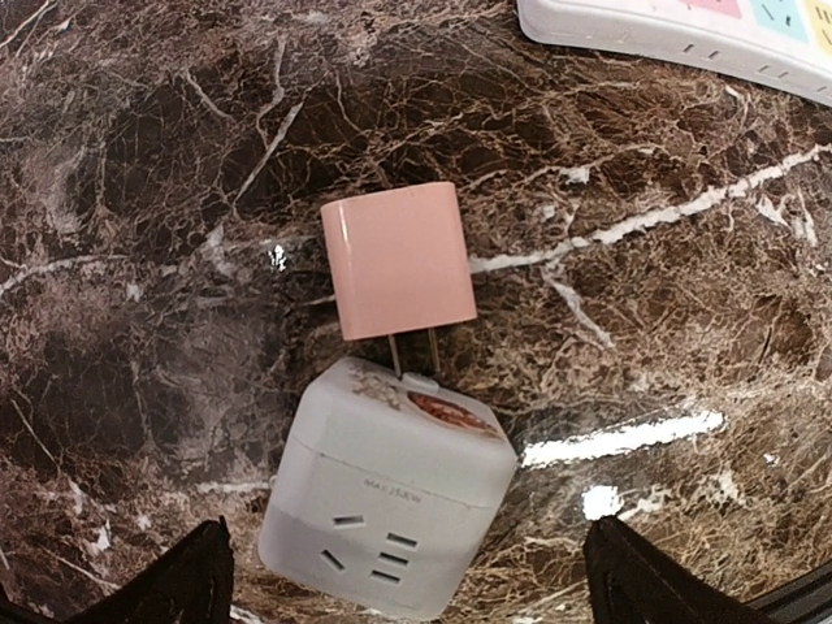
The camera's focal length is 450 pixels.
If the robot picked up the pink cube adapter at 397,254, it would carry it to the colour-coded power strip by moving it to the right in the frame.
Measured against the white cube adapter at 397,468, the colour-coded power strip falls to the right in the image.
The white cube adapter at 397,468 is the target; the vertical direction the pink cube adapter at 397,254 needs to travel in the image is down.
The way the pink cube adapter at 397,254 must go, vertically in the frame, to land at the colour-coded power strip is up.
